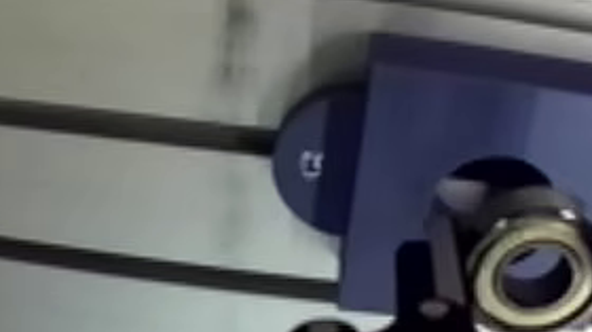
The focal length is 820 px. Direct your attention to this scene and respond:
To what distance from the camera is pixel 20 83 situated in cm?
22.8

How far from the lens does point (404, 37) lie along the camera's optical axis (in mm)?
212

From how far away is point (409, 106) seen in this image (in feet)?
0.648

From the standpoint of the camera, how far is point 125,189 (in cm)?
24.4

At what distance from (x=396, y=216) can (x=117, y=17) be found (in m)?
0.093

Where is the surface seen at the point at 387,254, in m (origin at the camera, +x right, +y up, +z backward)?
(0.025, -0.024, -0.217)

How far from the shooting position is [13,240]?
0.264 meters

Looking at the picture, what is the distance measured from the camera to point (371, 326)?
25.6 centimetres

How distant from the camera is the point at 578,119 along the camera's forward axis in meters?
0.195

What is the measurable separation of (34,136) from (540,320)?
15.4 centimetres

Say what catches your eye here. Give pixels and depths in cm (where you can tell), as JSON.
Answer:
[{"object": "slotted table", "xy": [49, 39], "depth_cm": 22.1}, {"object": "small metal ring bearing", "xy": [531, 271]}, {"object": "dark blue-grey housing", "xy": [423, 144], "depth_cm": 20.2}]

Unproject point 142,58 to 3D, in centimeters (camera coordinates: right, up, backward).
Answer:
(-4.3, 3.0, -22.2)

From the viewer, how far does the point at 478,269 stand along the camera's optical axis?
168 millimetres

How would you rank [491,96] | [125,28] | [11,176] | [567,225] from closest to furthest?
[567,225], [491,96], [125,28], [11,176]

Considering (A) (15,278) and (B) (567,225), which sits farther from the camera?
(A) (15,278)

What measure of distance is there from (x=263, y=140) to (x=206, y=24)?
0.040 meters

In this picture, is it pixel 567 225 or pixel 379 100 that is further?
pixel 379 100

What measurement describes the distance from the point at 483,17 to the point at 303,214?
7.4 cm
